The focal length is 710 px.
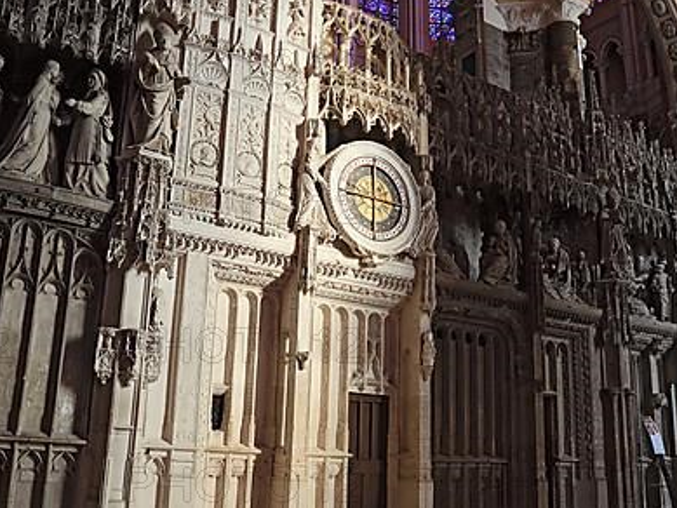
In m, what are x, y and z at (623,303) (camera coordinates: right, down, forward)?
(5.62, 0.98, 14.43)

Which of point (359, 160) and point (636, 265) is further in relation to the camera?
point (636, 265)

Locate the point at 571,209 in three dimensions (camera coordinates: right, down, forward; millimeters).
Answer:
(4632, -886, 14495)

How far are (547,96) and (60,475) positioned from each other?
37.7 feet

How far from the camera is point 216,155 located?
9674 mm

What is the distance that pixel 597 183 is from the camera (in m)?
14.8

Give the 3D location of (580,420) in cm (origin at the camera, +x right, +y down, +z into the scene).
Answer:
(443, 305, 1336)

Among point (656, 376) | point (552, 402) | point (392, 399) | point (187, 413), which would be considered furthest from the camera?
point (656, 376)

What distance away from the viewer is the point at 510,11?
662 inches

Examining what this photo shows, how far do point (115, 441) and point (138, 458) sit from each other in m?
0.37

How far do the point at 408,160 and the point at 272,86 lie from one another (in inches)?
107

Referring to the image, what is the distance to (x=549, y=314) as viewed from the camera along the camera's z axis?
43.5ft

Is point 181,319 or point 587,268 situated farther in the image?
point 587,268

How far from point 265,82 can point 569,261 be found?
7.40 m

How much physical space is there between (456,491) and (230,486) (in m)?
4.08

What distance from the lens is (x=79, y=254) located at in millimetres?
8450

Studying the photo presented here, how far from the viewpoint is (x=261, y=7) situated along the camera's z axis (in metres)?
10.5

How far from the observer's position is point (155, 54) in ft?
29.9

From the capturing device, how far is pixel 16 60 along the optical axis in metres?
8.84

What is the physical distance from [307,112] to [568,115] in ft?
21.8

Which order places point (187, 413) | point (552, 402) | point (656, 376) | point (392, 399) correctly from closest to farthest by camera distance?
point (187, 413), point (392, 399), point (552, 402), point (656, 376)

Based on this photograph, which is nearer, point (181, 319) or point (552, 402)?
point (181, 319)

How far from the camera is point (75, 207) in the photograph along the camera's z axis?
27.3 feet
